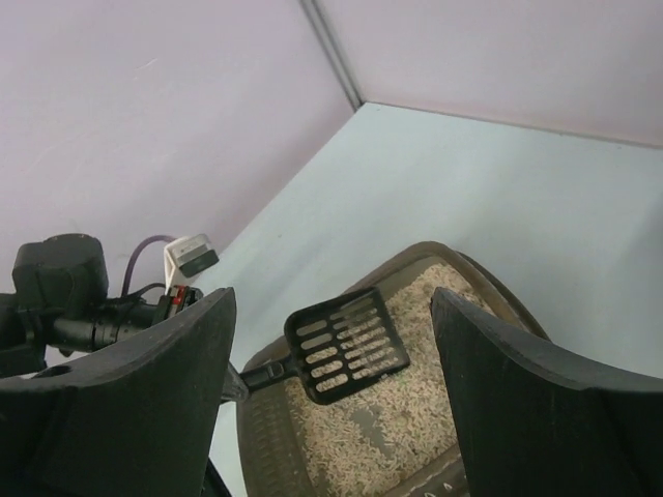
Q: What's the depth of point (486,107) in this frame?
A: 0.715m
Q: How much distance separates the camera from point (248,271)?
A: 0.768m
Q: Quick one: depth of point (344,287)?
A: 0.642m
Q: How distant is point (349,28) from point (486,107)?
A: 0.318m
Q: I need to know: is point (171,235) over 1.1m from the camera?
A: no
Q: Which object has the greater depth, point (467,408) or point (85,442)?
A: point (467,408)
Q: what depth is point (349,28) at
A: 0.804m
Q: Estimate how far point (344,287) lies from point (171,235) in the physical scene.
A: 0.399m
